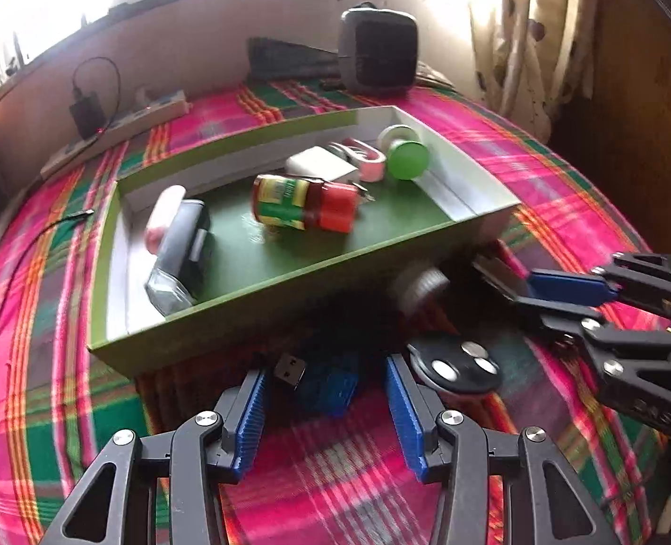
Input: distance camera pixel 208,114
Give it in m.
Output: 0.319 m
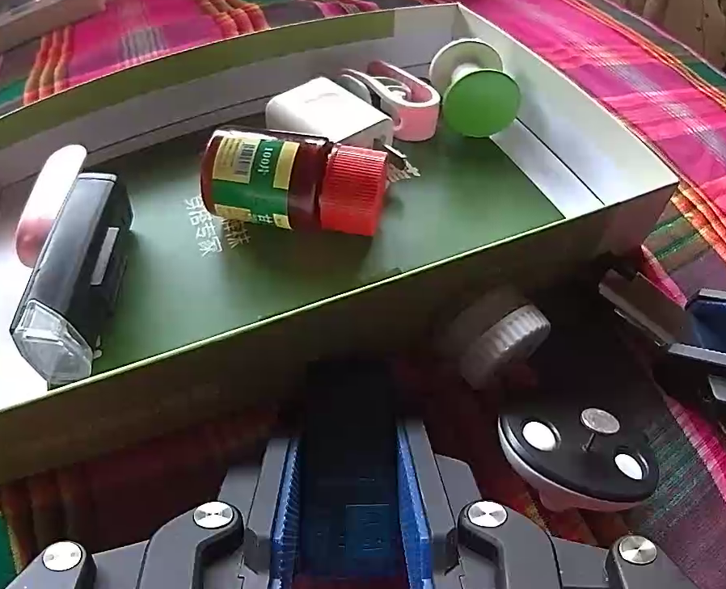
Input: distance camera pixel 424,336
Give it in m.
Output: 0.139 m
